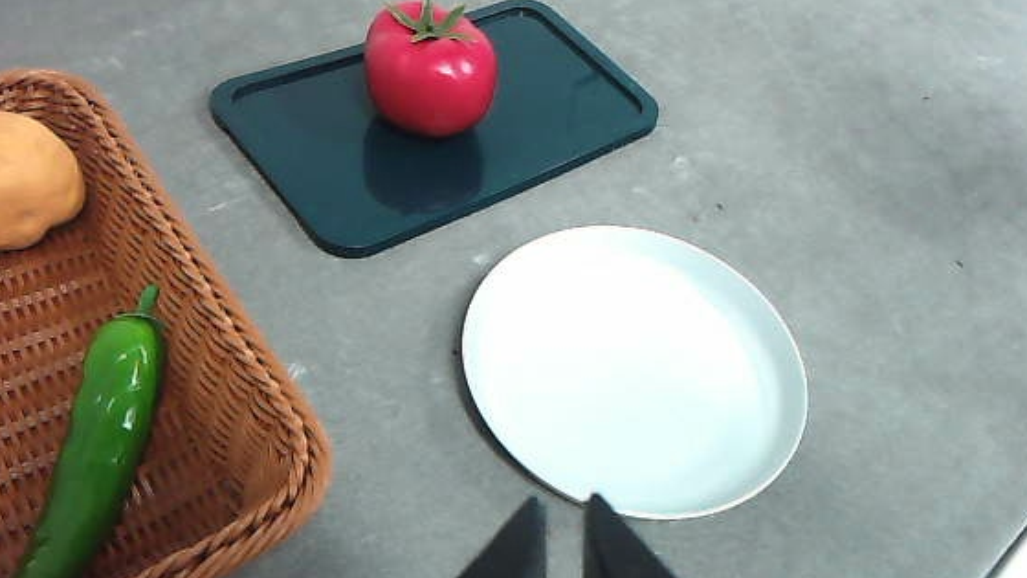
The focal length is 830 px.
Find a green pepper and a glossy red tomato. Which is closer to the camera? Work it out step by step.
Green pepper: at (92, 450), depth ≈ 33.6 cm
Glossy red tomato: at (430, 65), depth ≈ 49.4 cm
Compare the depths: 33.6 < 49.4
Closer: green pepper
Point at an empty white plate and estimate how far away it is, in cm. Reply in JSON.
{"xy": [633, 367], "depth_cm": 45.7}
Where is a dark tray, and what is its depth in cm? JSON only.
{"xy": [552, 101], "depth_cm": 59.0}
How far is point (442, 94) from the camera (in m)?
0.502
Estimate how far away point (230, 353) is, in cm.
35.3
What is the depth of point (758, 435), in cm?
43.9
